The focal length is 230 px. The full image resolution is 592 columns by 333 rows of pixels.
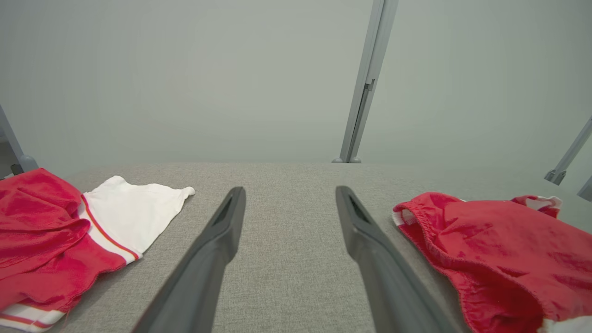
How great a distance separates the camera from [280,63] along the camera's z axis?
0.610 m

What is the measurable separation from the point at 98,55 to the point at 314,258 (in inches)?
27.44

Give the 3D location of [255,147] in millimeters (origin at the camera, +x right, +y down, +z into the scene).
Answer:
(-133, -94, 724)

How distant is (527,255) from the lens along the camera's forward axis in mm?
243

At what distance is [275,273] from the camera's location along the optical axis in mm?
225

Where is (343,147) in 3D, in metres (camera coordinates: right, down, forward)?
(0.159, -0.100, 0.777)

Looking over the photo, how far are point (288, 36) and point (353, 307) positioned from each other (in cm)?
61.5

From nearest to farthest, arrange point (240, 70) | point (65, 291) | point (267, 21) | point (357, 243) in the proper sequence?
point (357, 243), point (65, 291), point (267, 21), point (240, 70)

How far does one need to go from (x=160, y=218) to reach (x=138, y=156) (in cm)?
52.5

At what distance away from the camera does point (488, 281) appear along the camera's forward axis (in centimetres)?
19.5

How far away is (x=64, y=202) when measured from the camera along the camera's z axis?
0.242 meters

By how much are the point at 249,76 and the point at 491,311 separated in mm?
650

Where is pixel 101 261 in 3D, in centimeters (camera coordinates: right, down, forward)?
(-17.7, 7.6, 19.9)

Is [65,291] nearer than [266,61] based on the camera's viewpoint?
Yes

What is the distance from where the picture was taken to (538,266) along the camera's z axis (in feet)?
0.749

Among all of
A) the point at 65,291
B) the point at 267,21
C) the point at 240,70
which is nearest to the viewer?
the point at 65,291

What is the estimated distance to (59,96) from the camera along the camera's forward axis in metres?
0.560

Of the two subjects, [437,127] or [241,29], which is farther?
[437,127]

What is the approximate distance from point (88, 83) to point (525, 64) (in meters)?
1.293

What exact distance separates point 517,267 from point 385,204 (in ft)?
0.525

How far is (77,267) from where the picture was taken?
19.6 centimetres

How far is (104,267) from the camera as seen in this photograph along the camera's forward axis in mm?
192

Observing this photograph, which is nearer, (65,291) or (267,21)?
(65,291)
